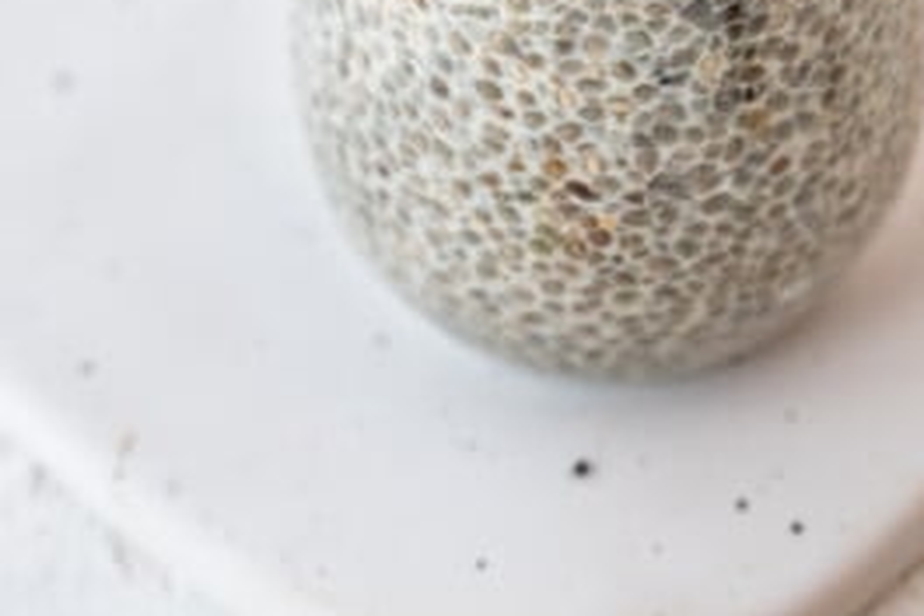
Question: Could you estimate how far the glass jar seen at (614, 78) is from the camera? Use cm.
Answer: around 39.0cm

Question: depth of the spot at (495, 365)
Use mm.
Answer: around 436mm

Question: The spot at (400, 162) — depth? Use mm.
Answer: around 409mm

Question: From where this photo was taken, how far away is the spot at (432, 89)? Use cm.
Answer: around 39.9cm

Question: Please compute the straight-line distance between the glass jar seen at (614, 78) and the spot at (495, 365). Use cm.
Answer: around 6.2cm

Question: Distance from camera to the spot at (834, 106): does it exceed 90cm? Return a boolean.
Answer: false

